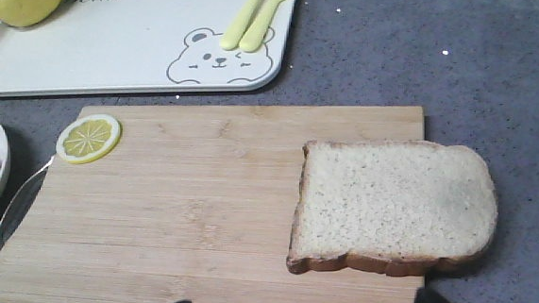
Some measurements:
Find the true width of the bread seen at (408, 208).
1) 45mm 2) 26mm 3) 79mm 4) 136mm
4
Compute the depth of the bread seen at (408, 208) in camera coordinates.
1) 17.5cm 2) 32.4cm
2
